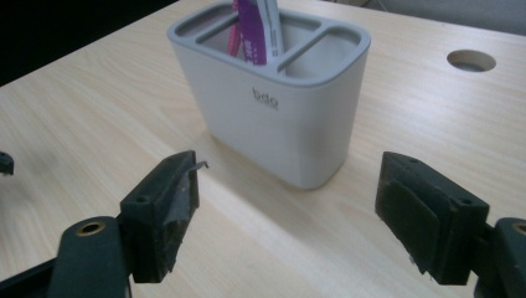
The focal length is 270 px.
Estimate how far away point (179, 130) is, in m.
0.304
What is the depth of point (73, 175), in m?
0.281
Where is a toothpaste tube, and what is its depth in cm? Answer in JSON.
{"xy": [259, 27], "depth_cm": 20.8}
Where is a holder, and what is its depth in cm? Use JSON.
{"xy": [278, 107], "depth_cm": 17.0}
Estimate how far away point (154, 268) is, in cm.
6.9
